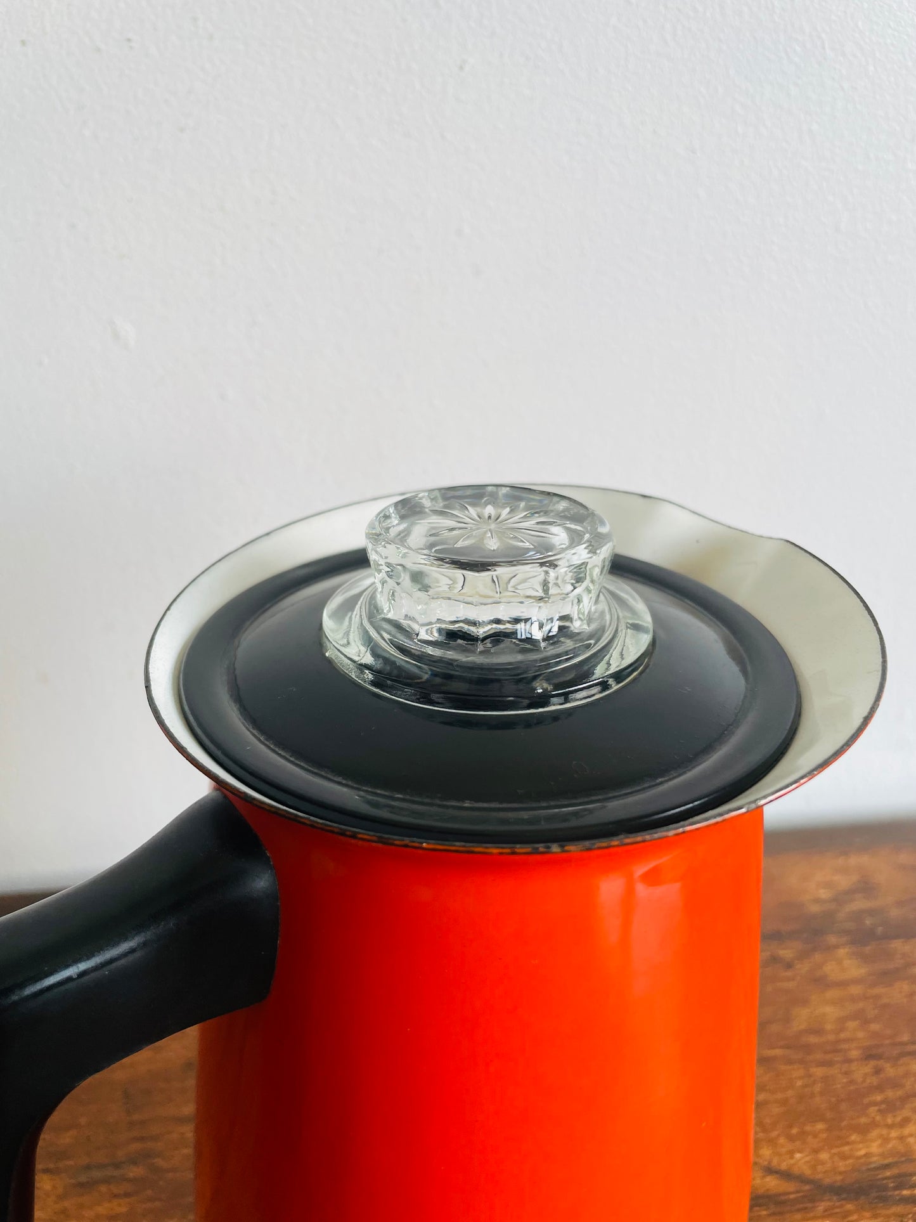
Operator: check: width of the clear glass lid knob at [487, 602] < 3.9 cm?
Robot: Nope.
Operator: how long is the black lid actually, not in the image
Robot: 9.5 cm.
